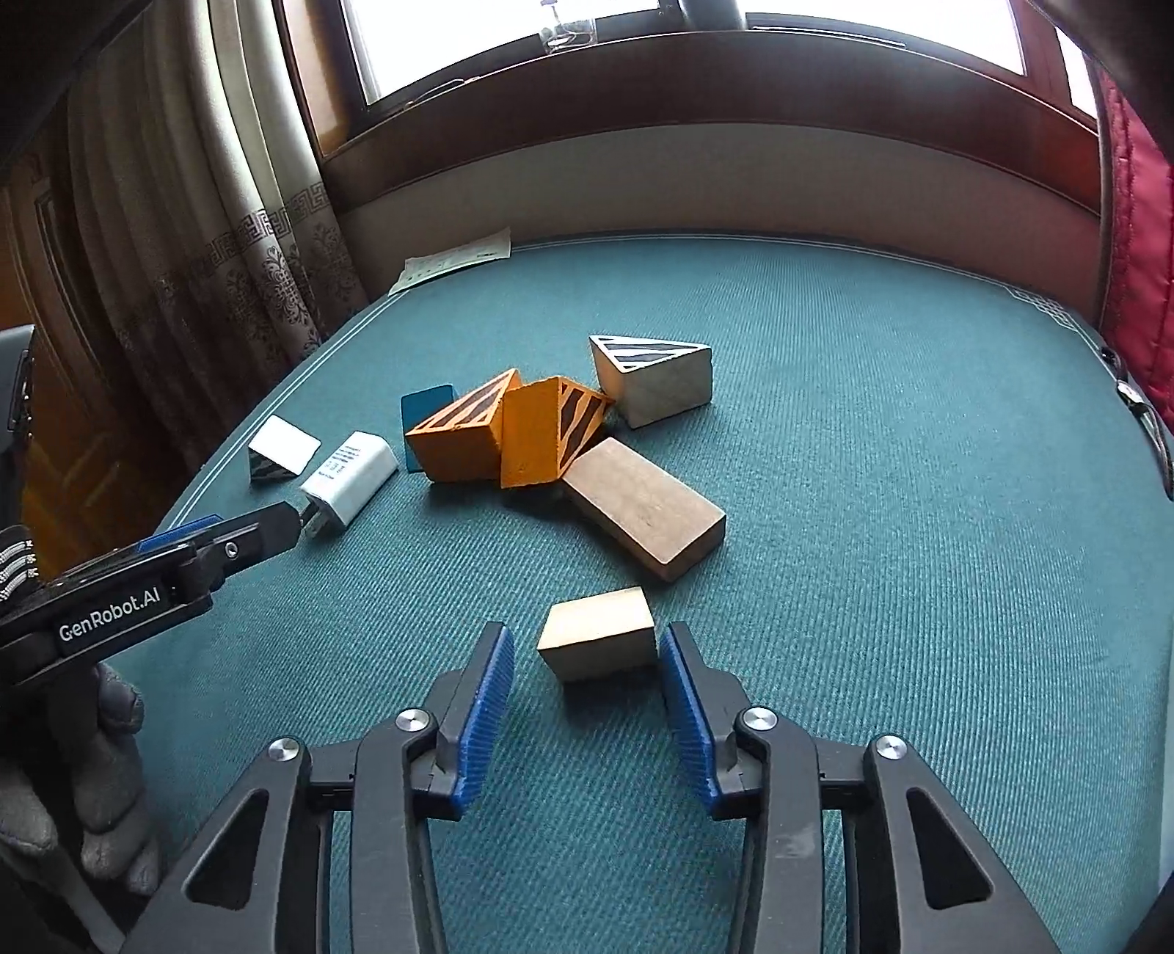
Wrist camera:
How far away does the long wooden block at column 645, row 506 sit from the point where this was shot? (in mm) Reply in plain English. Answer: From the viewpoint of this photo, the long wooden block at column 645, row 506 is 149mm away.
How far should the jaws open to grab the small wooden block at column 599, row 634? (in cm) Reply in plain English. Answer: To fit around the small wooden block at column 599, row 634, the fingers should spread 3.0cm.
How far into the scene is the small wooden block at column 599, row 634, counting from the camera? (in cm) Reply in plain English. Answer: From the lens, the small wooden block at column 599, row 634 is about 11.1cm away.
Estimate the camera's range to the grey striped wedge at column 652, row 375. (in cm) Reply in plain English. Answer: In this image, the depth of the grey striped wedge at column 652, row 375 is roughly 17.9cm.
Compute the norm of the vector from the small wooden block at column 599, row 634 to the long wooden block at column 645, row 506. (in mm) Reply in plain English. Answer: The long wooden block at column 645, row 506 lies at a distance from the small wooden block at column 599, row 634 of about 52mm.
